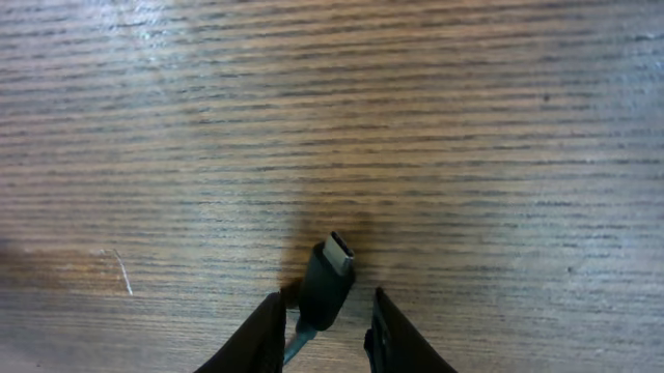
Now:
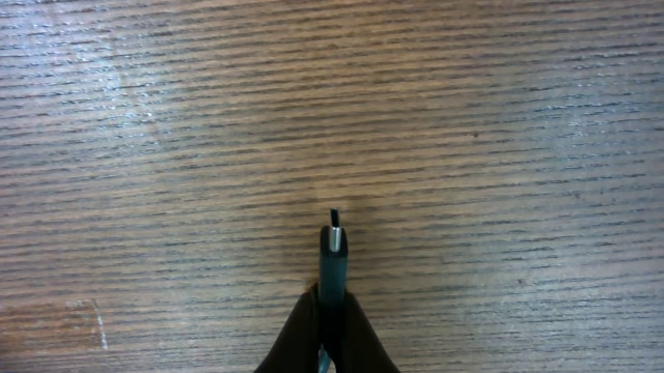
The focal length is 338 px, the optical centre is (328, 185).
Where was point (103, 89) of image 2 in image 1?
[98, 28]
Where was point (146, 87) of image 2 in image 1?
[146, 26]
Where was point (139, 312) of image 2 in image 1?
[158, 265]
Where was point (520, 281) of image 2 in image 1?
[569, 269]
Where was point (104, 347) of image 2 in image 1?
[129, 292]
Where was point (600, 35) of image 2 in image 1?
out of view
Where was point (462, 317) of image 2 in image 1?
[494, 298]
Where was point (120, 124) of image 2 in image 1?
[122, 71]
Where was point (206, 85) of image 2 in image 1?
[215, 24]
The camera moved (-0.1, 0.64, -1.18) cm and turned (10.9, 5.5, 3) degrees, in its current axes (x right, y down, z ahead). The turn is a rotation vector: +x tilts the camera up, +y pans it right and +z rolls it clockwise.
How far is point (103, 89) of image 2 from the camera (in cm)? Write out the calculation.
In image 1: (98, 28)
Lens distortion: small
Corrected for the turn = (98, 28) rotated by (-10.9, -5.5, -3) degrees = (58, 105)
Parallax in x = 58 - 103 = -45 px
Pixels from centre = 58 - 328 = -270 px
Depth = (focal length · move right - pixels from centre · move ahead) / parallax = (338 · (-0.1) - (-270) · (-1.18)) / (-45) = (-33.8 - 318.6) / (-45) = -352.4 / (-45) = 7.8 cm
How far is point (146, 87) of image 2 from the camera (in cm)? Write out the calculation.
In image 1: (146, 26)
Lens distortion: small
Corrected for the turn = (146, 26) rotated by (-10.9, -5.5, -3) degrees = (109, 102)
Parallax in x = 109 - 146 = -37 px
Pixels from centre = 109 - 328 = -219 px
Depth = (focal length · move right - pixels from centre · move ahead) / parallax = (338 · (-0.1) - (-219) · (-1.18)) / (-37) = (-33.8 - 258.42) / (-37) = -292.22 / (-37) = 7.9 cm
